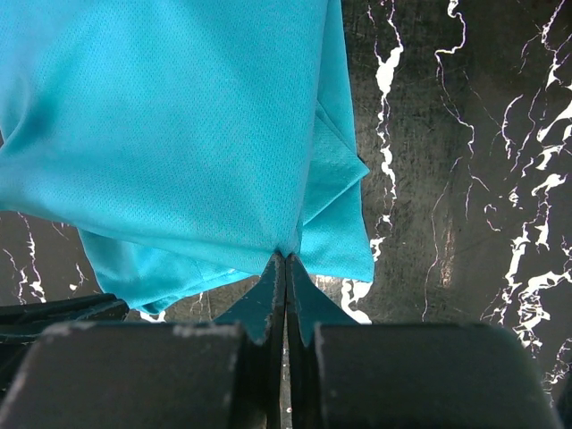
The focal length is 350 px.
The spot at [268, 215] lies at roughly 153 mm from the camera.
The spot at [160, 238] sits 169 mm from the camera.
The straight-line distance between the spot at [499, 247] and the spot at [268, 215] is 193 mm.
The segment joining the spot at [246, 393] and the spot at [509, 289] has a length of 282 mm.
